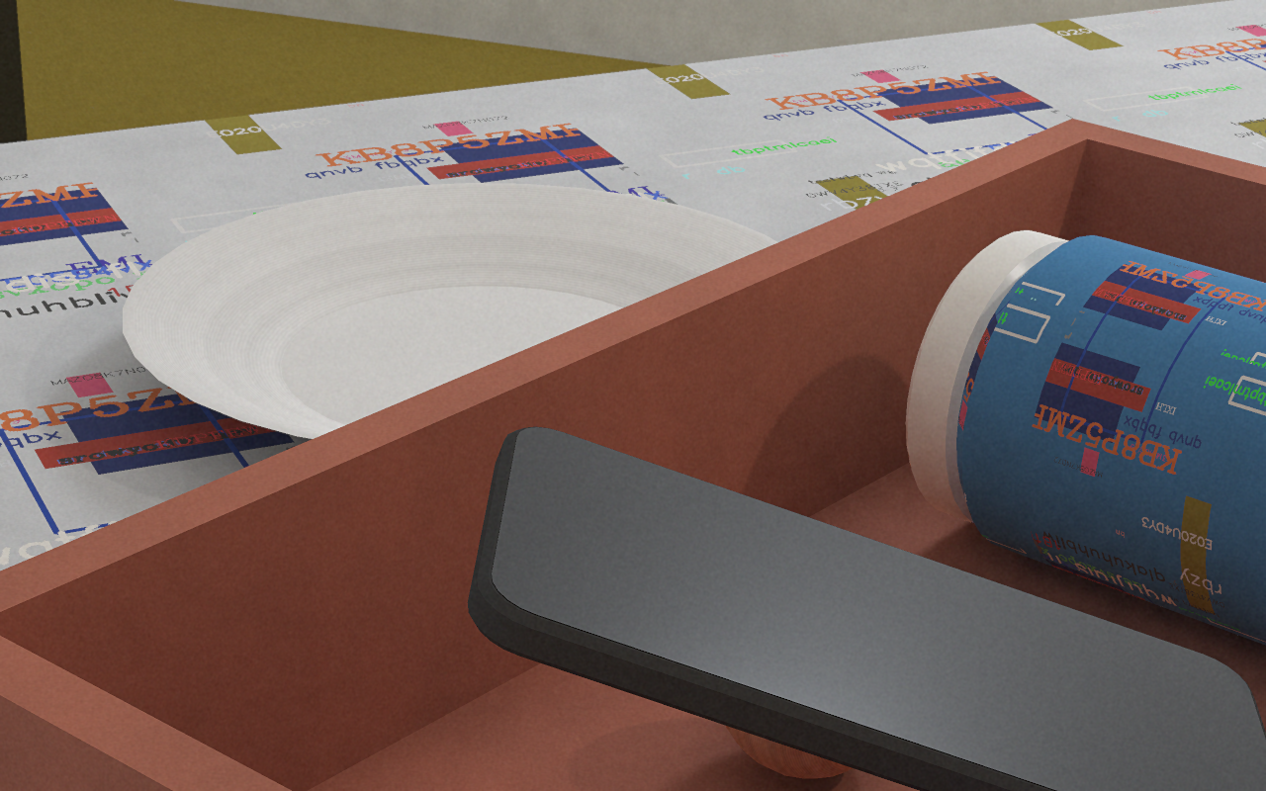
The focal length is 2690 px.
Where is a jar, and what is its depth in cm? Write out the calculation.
Position in the image: (1103, 419)
Opposite edges: (1070, 572), (1160, 254)
Apparent size = sqrt((1160 - 1070)^2 + (572 - 254)^2) = 330 px
Real size: about 7.8 cm
Depth = focal length * real size / apparent size = 2690 * 7.8 / 330 = 63.6 cm
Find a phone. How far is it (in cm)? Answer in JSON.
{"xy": [838, 637], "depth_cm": 47.3}
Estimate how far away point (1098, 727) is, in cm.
47.8
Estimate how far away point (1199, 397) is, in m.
0.599
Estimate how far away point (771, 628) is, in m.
0.467
